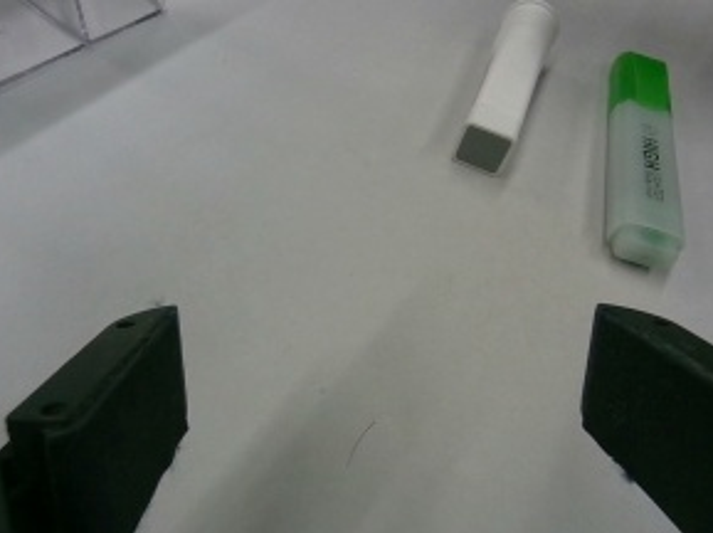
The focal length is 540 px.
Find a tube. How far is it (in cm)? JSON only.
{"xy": [504, 80], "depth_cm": 20.8}
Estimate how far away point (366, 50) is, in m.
0.241
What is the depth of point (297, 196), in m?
0.189
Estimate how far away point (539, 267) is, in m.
0.188
